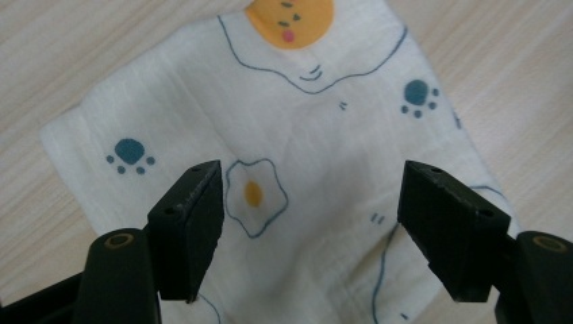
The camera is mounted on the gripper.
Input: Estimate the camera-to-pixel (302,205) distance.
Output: 12 cm
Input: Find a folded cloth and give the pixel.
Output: (284,155)
